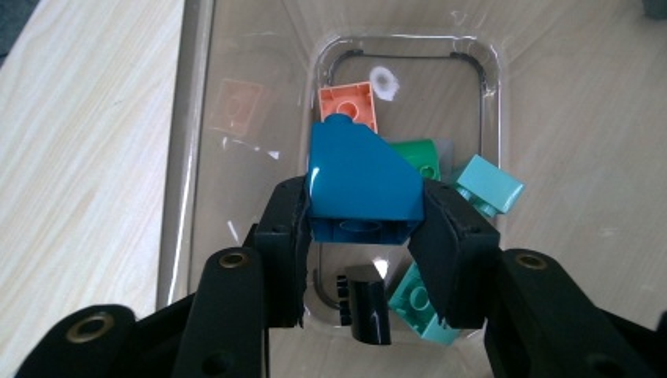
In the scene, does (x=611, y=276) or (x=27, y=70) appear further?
(x=27, y=70)

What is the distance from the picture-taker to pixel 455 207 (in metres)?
0.086

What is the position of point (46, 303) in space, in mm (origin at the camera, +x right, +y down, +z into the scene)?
(-204, 81, 240)

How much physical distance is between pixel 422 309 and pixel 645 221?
0.153 meters

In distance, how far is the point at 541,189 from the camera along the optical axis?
217 mm

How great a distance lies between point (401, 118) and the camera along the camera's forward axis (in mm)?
225

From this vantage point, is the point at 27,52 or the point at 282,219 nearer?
the point at 282,219

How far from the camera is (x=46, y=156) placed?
24.9 centimetres

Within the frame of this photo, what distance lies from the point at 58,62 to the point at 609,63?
0.386 m

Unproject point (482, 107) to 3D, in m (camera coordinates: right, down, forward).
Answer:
(0.096, -0.053, 0.220)

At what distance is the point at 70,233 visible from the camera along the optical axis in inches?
9.56

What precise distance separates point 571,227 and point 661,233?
52 millimetres

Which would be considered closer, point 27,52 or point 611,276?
point 611,276

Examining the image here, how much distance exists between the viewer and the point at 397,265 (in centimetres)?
22.0

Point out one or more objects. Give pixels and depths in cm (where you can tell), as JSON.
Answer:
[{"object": "blue sloped brick", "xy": [361, 183], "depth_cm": 10.0}, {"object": "orange brick", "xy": [348, 101], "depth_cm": 20.3}, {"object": "clear plastic bin", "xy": [197, 158]}, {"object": "green brick", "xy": [419, 156], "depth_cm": 20.0}]

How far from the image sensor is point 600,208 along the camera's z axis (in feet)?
0.700

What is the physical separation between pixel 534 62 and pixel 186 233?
0.236m

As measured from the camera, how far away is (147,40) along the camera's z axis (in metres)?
0.248
